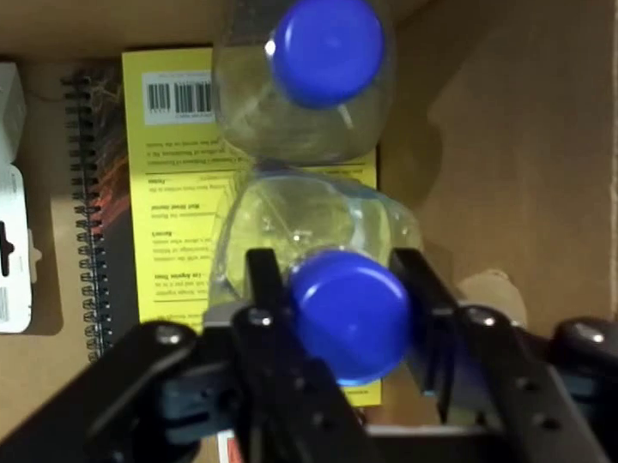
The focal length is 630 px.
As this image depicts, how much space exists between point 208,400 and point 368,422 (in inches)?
11.76

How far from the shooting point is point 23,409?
1.261ft

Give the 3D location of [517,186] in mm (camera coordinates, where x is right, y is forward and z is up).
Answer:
(63, 203, 14)

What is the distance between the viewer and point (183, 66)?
0.335 meters

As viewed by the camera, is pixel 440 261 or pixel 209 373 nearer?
pixel 209 373

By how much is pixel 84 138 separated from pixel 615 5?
29.2 centimetres

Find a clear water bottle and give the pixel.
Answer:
[350, 317]

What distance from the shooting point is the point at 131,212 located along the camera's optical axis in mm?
365

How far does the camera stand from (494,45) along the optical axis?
0.693 feet

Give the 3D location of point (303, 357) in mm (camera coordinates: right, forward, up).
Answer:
(-1, 108, -21)

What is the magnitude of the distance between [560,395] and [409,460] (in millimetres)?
26

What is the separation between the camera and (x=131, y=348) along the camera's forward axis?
0.367 ft

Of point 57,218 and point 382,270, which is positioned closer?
point 382,270

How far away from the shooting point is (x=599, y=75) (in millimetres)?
159

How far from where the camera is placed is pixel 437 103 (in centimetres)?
26.7

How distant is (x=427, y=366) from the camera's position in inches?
6.07

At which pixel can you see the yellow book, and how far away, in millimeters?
(178,225), 347 millimeters

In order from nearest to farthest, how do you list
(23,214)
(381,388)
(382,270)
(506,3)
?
(382,270) < (506,3) < (23,214) < (381,388)

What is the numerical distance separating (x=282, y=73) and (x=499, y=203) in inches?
3.50
